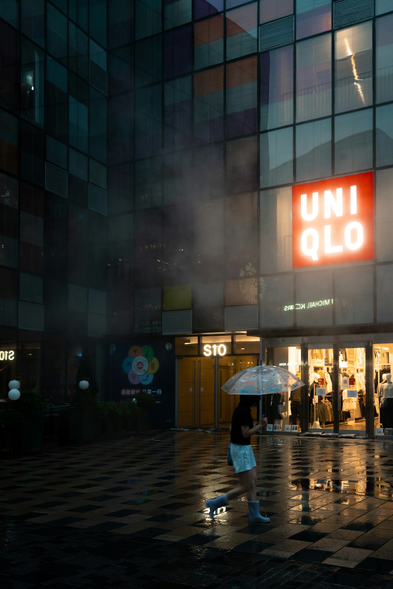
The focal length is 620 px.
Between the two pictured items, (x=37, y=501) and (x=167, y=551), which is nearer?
(x=167, y=551)

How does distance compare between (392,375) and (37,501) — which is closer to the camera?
(37,501)

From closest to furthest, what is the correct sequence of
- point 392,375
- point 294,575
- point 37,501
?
point 294,575
point 37,501
point 392,375

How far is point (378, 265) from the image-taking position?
1736 centimetres

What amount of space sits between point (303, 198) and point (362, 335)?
447cm

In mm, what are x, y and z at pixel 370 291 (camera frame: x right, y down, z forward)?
(4888, -88, 17453)

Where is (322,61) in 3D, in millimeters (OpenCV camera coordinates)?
(3851, -7092, 18969)

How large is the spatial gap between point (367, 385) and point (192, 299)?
249 inches

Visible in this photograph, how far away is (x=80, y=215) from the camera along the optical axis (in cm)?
2192

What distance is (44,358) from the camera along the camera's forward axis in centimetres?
1991

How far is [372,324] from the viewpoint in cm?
1730

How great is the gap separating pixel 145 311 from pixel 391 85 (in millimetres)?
10681

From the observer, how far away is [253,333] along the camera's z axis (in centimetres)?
1948

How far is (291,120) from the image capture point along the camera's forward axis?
1934cm

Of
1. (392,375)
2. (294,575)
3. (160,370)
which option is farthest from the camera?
(160,370)

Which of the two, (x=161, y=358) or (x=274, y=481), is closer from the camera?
(x=274, y=481)

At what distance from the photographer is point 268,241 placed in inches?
764

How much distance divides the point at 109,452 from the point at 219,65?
44.3 ft

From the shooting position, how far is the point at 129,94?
23.2 metres

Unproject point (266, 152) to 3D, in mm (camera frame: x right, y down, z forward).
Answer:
(2214, -4515, 19750)

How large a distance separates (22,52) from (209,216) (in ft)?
25.8

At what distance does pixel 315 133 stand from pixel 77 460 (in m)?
12.0

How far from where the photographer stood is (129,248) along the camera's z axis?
22.5m
